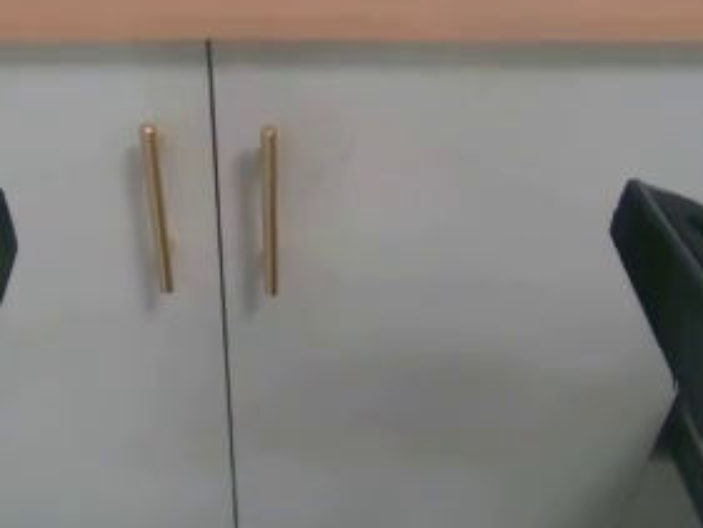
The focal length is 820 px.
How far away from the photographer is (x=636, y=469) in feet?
2.76

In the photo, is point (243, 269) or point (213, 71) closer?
point (213, 71)

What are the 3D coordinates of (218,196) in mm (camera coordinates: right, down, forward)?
(-99, -49, 593)

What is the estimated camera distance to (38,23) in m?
0.49

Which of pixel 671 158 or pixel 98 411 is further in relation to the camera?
pixel 98 411

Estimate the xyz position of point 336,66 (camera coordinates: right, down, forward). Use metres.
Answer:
(-0.012, -0.127, 0.530)

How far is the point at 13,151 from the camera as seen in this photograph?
0.56 meters

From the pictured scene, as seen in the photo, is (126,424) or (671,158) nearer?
(671,158)

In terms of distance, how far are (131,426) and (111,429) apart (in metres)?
0.02

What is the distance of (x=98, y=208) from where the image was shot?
595 mm

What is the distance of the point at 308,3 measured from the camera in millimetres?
509

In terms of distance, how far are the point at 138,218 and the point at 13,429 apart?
296 mm

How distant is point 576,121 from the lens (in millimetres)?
572

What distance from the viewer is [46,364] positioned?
2.298 ft

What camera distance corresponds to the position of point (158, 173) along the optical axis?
0.54 metres

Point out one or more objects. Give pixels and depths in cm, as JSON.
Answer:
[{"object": "cabinet doors", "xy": [208, 289], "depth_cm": 65.3}]

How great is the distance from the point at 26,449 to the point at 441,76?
1.762 feet

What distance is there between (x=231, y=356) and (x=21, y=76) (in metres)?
0.30
